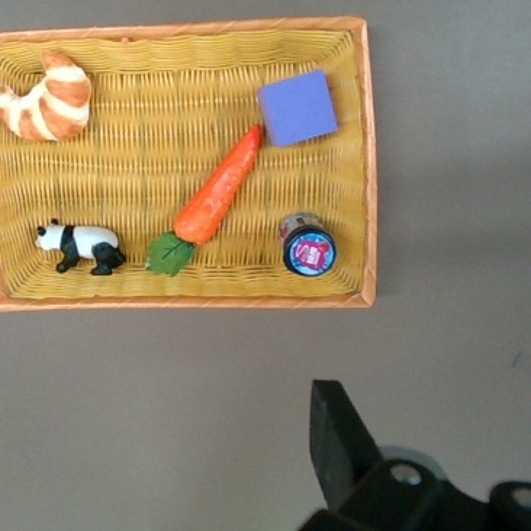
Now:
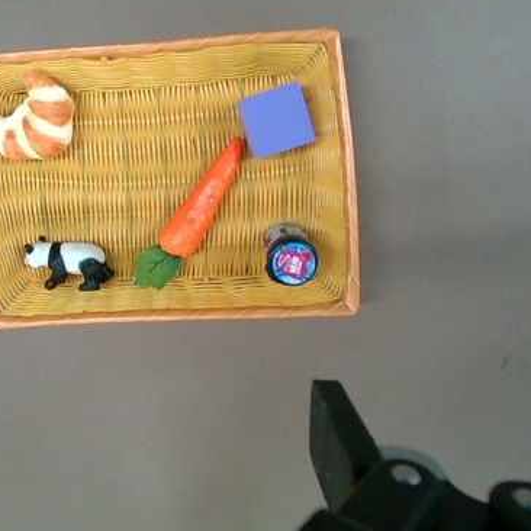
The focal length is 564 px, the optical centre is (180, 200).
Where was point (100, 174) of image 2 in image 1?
[116, 158]
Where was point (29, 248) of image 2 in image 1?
[42, 231]
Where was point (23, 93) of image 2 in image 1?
[40, 73]
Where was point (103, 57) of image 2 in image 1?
[124, 38]
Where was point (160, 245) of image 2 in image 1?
[174, 232]
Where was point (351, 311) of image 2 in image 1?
[367, 303]
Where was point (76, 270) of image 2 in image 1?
[88, 254]
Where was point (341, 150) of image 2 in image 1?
[363, 140]
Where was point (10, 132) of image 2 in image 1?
[26, 112]
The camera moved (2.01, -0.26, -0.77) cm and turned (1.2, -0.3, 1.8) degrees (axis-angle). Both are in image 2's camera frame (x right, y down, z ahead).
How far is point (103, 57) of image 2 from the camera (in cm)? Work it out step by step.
In image 1: (124, 38)
Lens distortion: small
Corrected for the turn = (124, 38) rotated by (-1.2, 0.3, -1.8) degrees = (122, 53)
Disparity in x = 122 - 103 = 19 px
Pixels from centre = 122 - 180 = -58 px
Depth = (focal length · move right - pixels from centre · move ahead) / disparity = (564 · 2.01 - (-58) · (-0.77)) / 19 = (1133.64 - 44.66) / 19 = 1088.98 / 19 = 57.3 cm
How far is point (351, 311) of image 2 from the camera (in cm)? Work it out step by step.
In image 1: (367, 303)
Lens distortion: small
Corrected for the turn = (367, 303) rotated by (-1.2, 0.3, -1.8) degrees = (374, 309)
Disparity in x = 374 - 351 = 23 px
Pixels from centre = 374 - 180 = 194 px
Depth = (focal length · move right - pixels from centre · move ahead) / disparity = (564 · 2.01 - 194 · (-0.77)) / 23 = (1133.64 - (-149.38)) / 23 = 1283.02 / 23 = 55.8 cm
